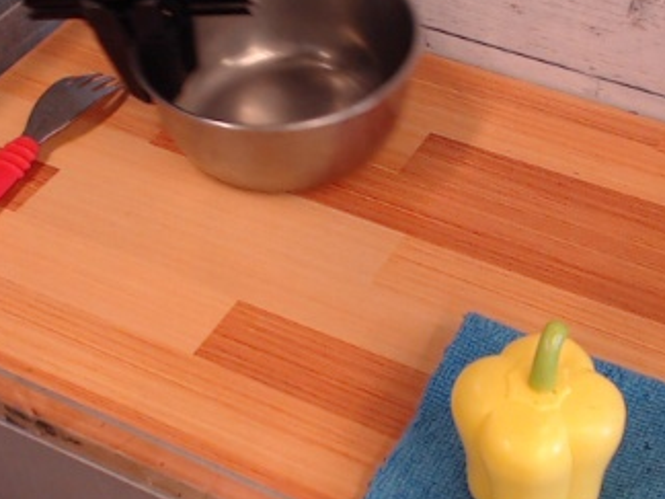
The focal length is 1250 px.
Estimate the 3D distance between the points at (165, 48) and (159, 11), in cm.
1.7
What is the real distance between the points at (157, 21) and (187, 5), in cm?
1.4
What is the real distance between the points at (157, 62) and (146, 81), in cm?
2.5
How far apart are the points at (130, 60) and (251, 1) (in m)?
0.060
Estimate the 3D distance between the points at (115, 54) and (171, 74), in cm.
2.4
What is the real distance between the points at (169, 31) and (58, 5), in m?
0.053
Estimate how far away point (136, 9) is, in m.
0.496
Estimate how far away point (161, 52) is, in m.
0.509
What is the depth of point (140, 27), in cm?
50.2
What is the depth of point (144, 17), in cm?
49.8
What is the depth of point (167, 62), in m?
0.512
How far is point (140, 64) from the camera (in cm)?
53.0
